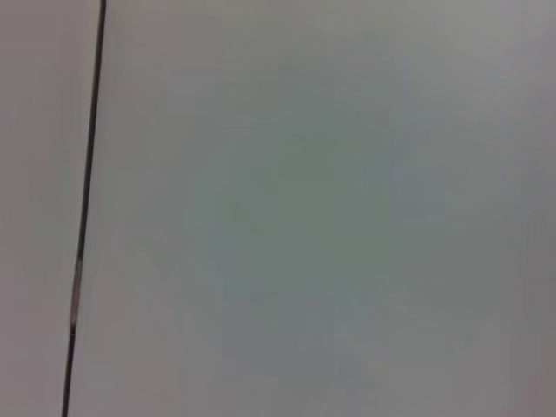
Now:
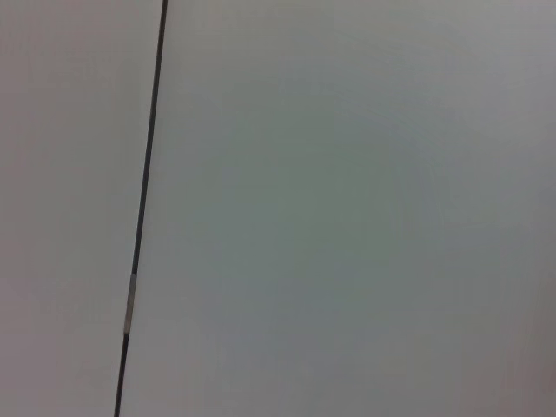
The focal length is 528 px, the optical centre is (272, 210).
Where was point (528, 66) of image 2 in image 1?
[505, 36]
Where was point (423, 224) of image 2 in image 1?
[396, 210]
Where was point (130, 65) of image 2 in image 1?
[61, 32]
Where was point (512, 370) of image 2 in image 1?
[492, 365]
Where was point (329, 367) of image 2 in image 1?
[297, 369]
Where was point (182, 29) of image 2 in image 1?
out of view
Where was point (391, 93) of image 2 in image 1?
[359, 65]
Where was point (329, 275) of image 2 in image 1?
[295, 268]
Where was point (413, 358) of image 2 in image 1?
[387, 356]
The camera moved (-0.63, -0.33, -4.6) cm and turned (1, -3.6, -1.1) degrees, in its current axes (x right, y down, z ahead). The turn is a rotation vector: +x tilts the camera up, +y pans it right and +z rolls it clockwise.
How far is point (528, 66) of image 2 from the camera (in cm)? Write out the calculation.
In image 1: (505, 36)
Lens distortion: small
With the camera's turn undone = (505, 36) rotated by (-1, 3.6, 1.1) degrees = (548, 46)
Parallax in x = 548 - 528 = 20 px
Pixels from centre = 548 - 272 = 276 px
Depth = (focal length * move right - pixels from centre * move ahead) / parallax = (528 * (-0.63) - 276 * (-4.6)) / 20 = (-332.64 - (-1269.6)) / 20 = 936.96 / 20 = 46.8 cm
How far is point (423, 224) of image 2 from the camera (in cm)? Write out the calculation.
In image 1: (396, 210)
Lens distortion: small
With the camera's turn undone = (396, 210) rotated by (-1, 3.6, 1.1) degrees = (431, 222)
Parallax in x = 431 - 423 = 8 px, too small to triangulate
Depth ~ 44.8 cm
